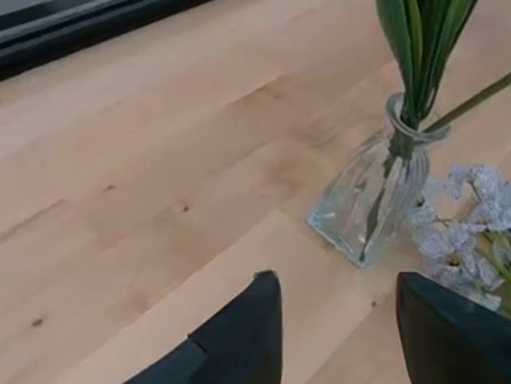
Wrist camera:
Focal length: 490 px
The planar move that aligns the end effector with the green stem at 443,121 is 68 mm to the right and 15 mm up.
